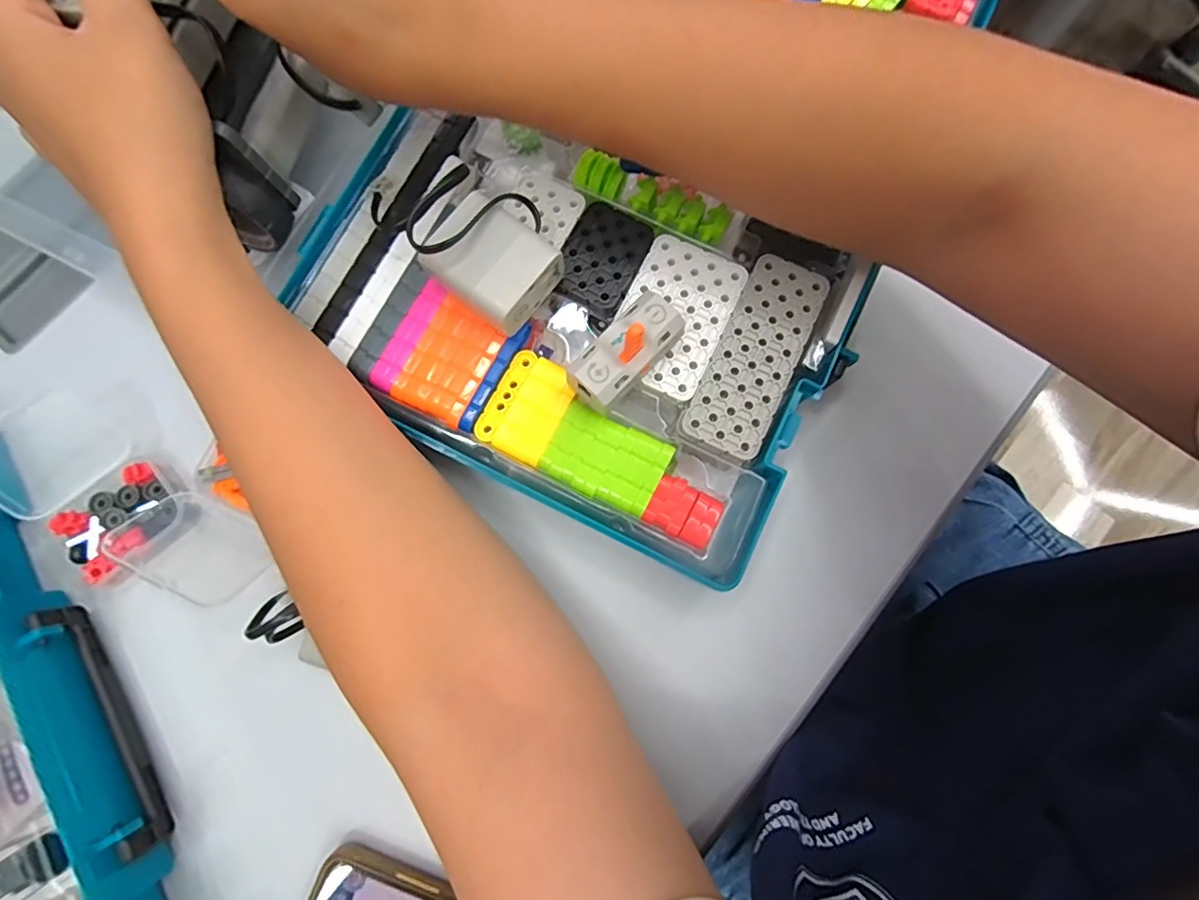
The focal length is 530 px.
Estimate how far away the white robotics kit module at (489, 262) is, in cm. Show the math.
Endpoints: (418, 223), (532, 316)
Real span ≈ 6.9 cm
Span in pixels = √((532 - 418)² + (316 - 223)²) = 147 px
Depth = focal length · real span / span in pixels = 530 · 6.9 / 147 = 24.9 cm
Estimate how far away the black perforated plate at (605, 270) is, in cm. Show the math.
Endpoints: (624, 212), (577, 302)
Real span ≈ 5.1 cm
Span in pixels = √((624 - 577)² + (302 - 212)²) = 102 px
Depth = focal length · real span / span in pixels = 530 · 5.1 / 102 = 26.5 cm
